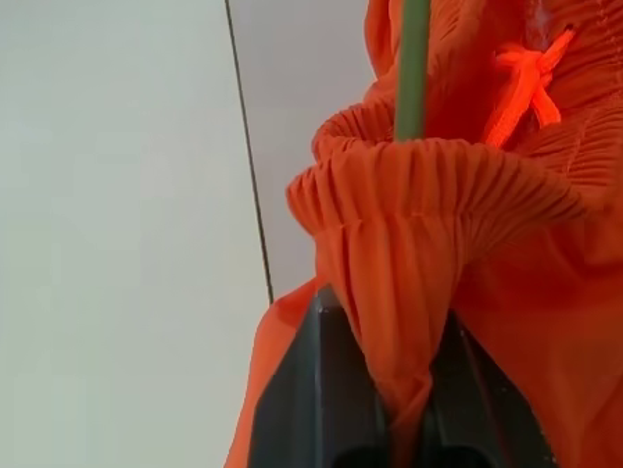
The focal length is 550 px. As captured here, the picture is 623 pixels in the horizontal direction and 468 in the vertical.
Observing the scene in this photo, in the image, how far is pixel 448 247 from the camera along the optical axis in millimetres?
63

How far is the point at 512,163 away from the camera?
0.065 metres

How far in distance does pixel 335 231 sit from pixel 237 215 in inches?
11.11

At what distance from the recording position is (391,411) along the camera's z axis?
63 mm

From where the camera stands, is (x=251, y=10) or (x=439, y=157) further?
(x=251, y=10)

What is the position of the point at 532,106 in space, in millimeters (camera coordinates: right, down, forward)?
(49, -28, 121)

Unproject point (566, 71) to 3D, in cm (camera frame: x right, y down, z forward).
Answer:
(5.8, -3.7, 12.4)

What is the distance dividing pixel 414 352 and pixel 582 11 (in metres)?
0.102

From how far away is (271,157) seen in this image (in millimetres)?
337

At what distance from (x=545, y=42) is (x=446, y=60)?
3.6cm

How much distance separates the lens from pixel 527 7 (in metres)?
0.126

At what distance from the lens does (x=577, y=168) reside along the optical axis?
110 millimetres

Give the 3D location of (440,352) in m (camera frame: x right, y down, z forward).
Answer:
(0.016, 0.014, 0.066)

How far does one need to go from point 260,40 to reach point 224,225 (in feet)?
0.420

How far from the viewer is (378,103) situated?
86 millimetres

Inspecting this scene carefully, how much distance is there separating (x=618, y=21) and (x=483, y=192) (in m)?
0.092

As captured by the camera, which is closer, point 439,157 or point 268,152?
point 439,157

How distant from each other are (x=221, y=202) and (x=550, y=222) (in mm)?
295

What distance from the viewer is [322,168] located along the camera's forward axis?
0.205 feet

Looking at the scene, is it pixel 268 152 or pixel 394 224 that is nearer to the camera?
pixel 394 224

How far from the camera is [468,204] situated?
0.208 ft
